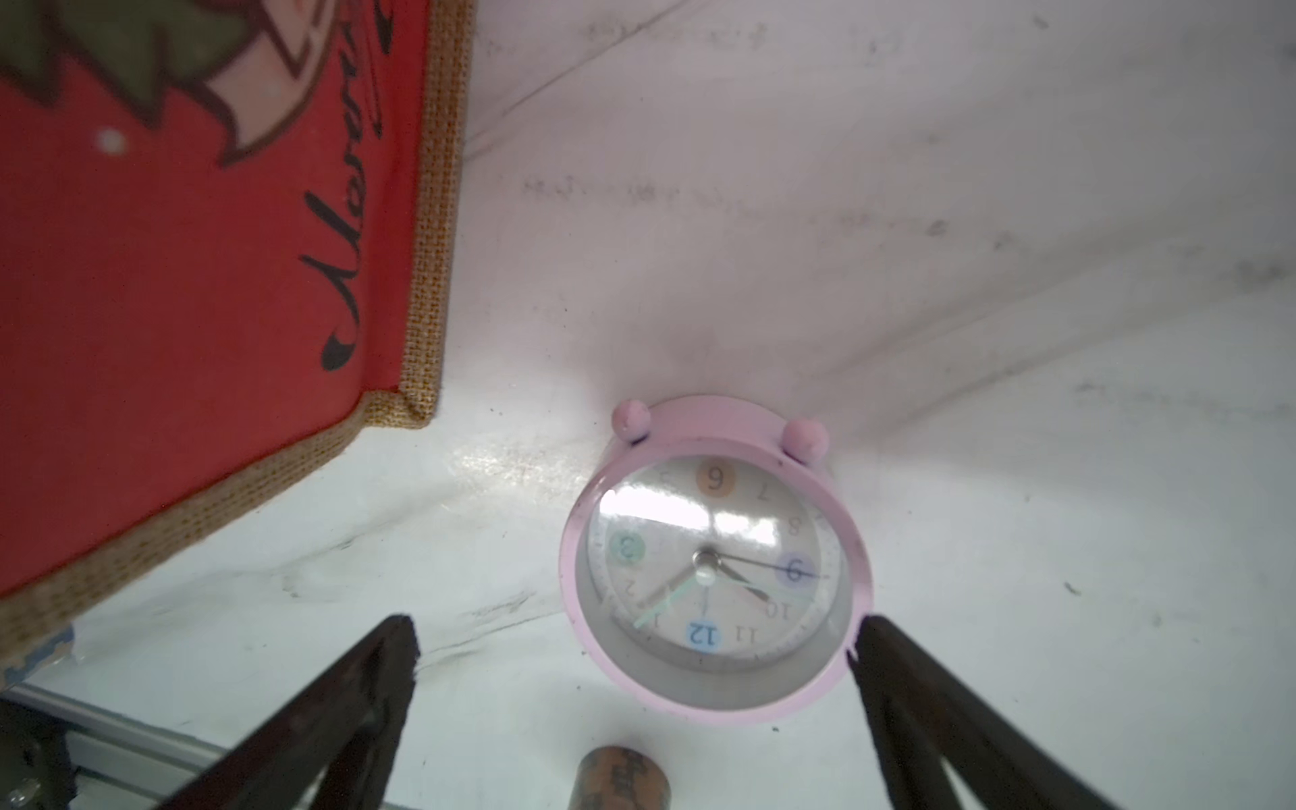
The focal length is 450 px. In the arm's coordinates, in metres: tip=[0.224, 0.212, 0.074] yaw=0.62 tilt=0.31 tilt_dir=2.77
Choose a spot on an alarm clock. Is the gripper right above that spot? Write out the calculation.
Alarm clock: at (715, 562)
Where the gripper would land: (660, 539)
Error right in the picture ≈ 0.017 m
Error up in the picture ≈ -0.006 m
Picture right, in the arm's axes = (cos(yaw), sin(yaw)) = (cos(0.62), sin(0.62)) = (0.814, 0.581)
Picture up, in the arm's axes = (-sin(yaw), cos(yaw)) = (-0.581, 0.814)
Move = error right × picture right + error up × picture up = 0.017 × (0.814, 0.581) + (-0.006) × (-0.581, 0.814) = (0.017, 0.005) m
Target = tip + move = (0.224, 0.212) + (0.017, 0.005) = (0.241, 0.217) m
Length of the move = √(0.017² + 0.005²) = 0.018 m
Lined up (within 0.02 m)? 0.018 < 0.02, so yes
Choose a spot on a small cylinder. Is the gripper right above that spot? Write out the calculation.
Small cylinder: at (625, 779)
Where the gripper would land: (660, 539)
Error right in the picture ≈ -0.013 m
Error up in the picture ≈ -0.105 m
Picture right, in the arm's axes = (cos(yaw), sin(yaw)) = (cos(0.62), sin(0.62)) = (0.814, 0.581)
Picture up, in the arm's axes = (-sin(yaw), cos(yaw)) = (-0.581, 0.814)
Move = error right × picture right + error up × picture up = -0.013 × (0.814, 0.581) + (-0.105) × (-0.581, 0.814) = (0.050, -0.093) m
Target = tip + move = (0.224, 0.212) + (0.050, -0.093) = (0.274, 0.119) m
Length of the move = √(0.050² + (-0.093)²) = 0.106 m
Lined up (within 0.02 m)? 0.106 ≥ 0.02, so no
